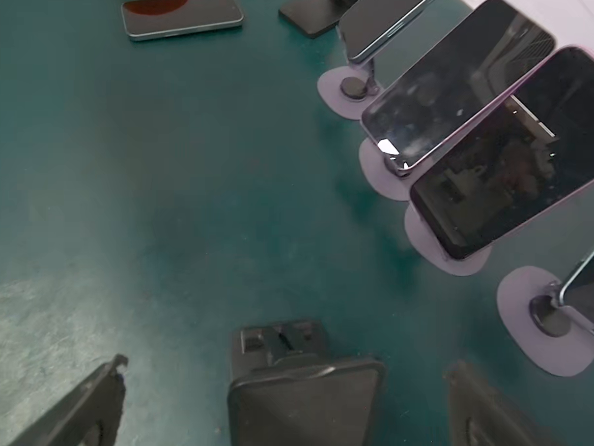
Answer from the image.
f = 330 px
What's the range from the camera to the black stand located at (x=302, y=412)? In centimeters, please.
15
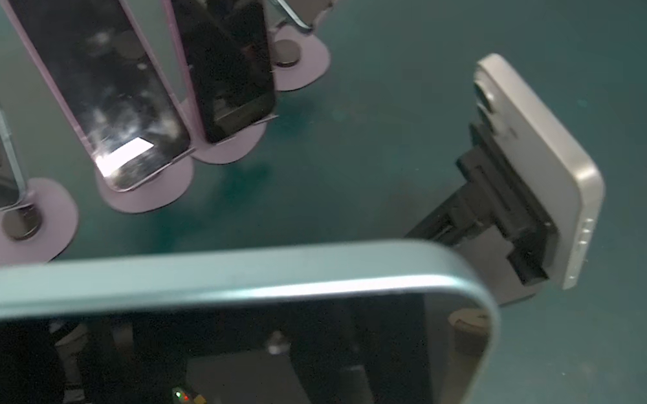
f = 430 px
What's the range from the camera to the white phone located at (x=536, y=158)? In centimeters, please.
21
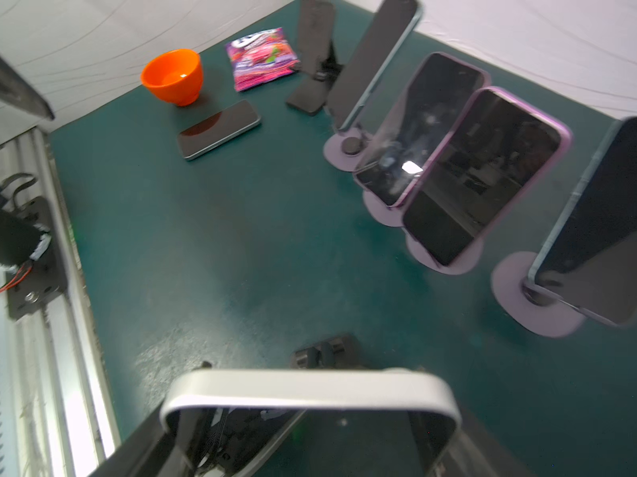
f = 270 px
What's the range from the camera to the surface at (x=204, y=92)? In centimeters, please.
54
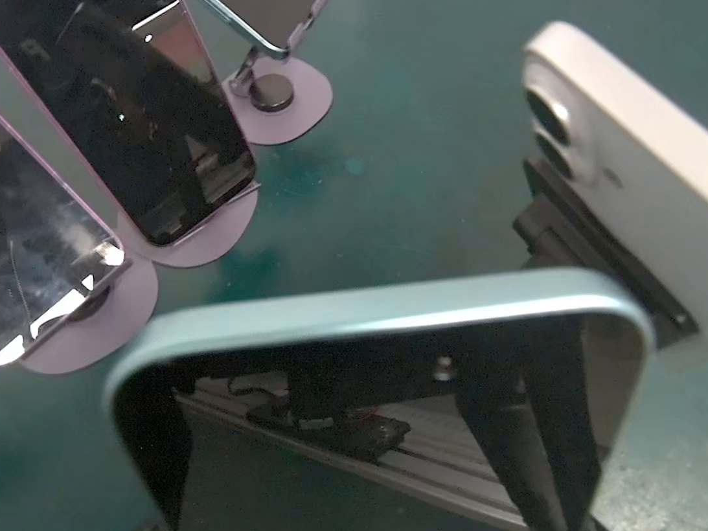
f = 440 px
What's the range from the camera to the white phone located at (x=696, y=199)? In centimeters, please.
7
